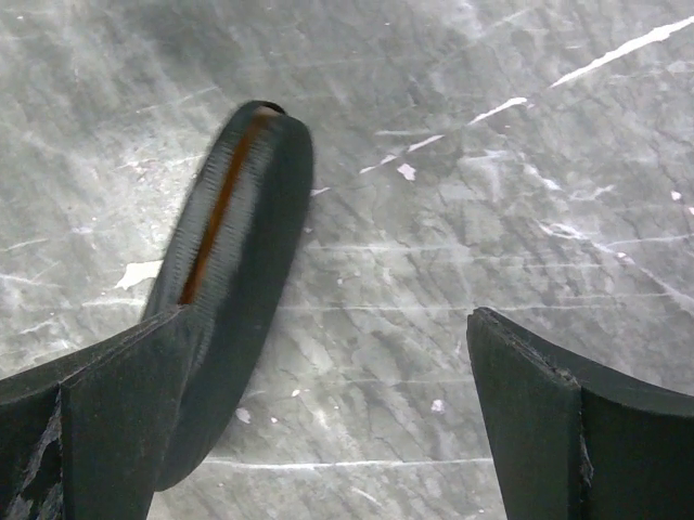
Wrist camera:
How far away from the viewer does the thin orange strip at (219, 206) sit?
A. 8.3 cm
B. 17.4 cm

B

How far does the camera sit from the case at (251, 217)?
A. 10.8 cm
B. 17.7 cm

B

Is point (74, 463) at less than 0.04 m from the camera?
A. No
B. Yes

A

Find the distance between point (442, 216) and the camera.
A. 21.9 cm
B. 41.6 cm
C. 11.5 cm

A

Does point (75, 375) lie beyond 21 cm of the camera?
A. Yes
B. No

B

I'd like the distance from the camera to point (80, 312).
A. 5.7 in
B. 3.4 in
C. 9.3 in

C

